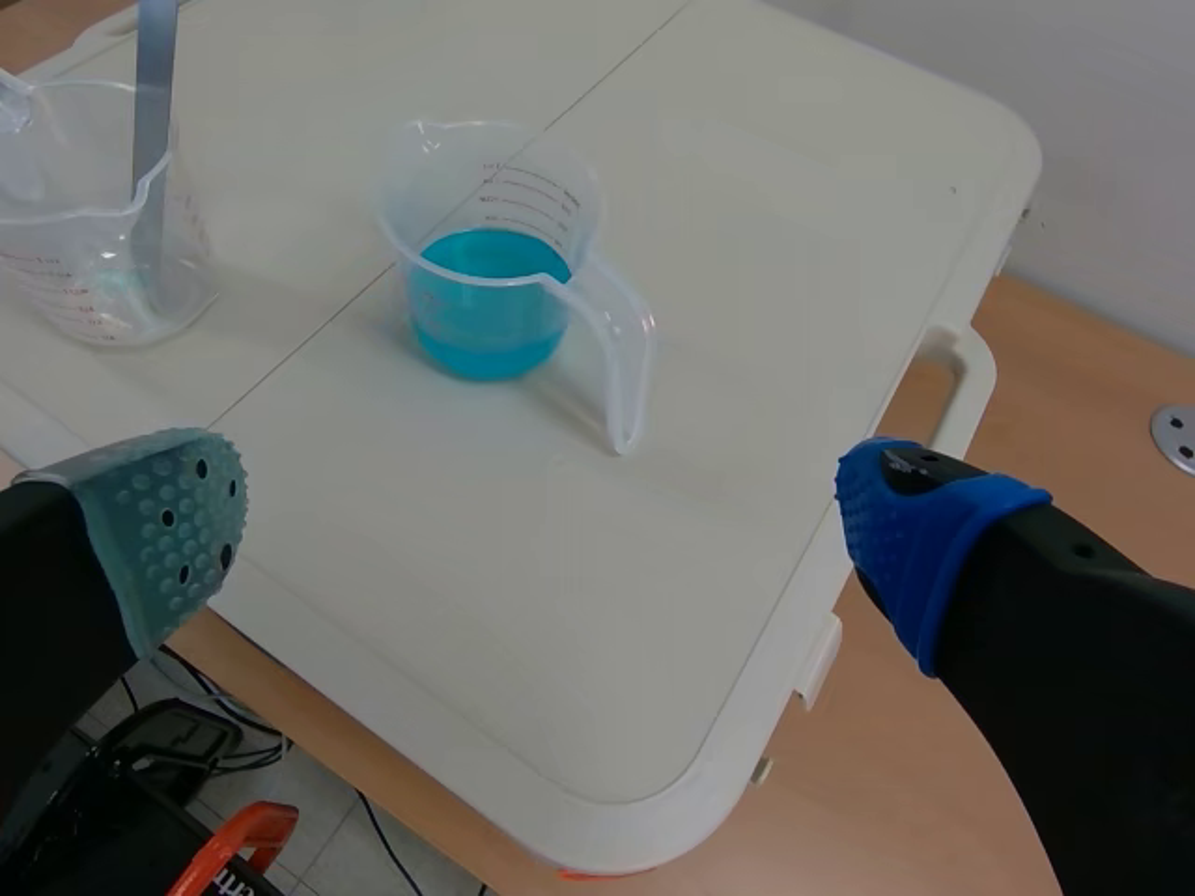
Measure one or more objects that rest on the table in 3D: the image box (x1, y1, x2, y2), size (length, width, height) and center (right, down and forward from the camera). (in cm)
- clear plastic measuring cup: [381, 121, 655, 454], [13.5, 9.1, 8.1], [-3.8, -6.8, 33.2] cm

